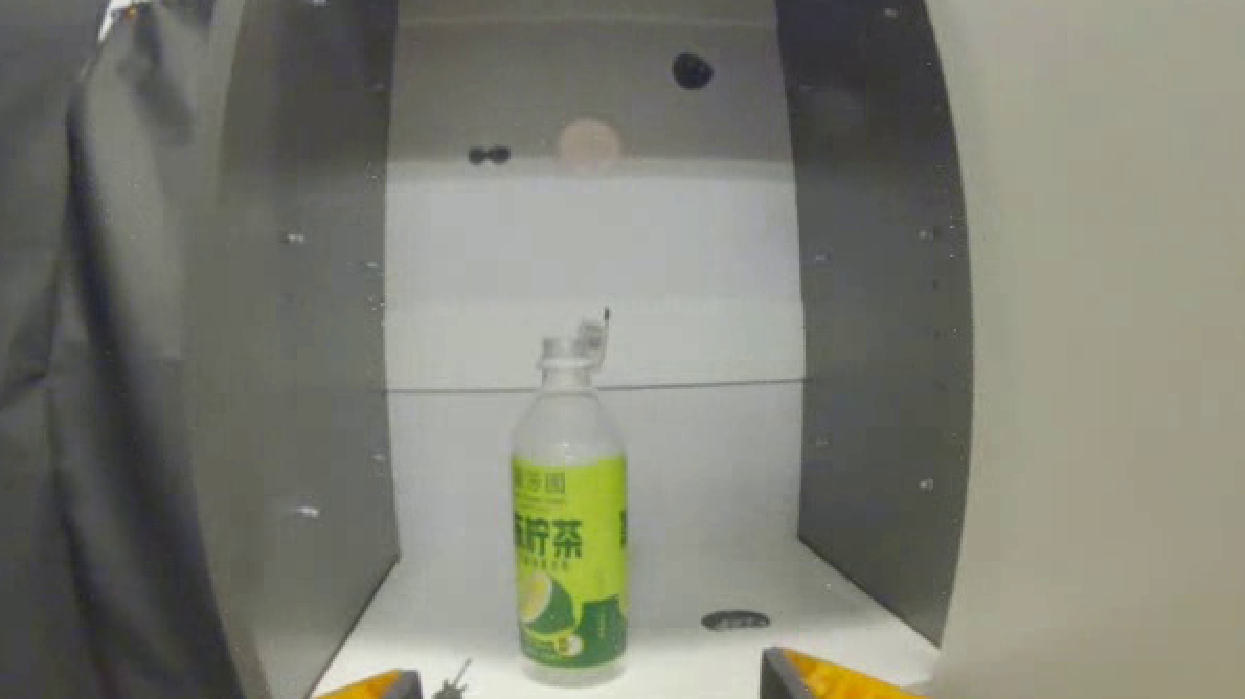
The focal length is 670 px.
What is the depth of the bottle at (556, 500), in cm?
36.7
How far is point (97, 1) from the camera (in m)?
0.934
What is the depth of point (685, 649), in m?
0.385
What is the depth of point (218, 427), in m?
0.269
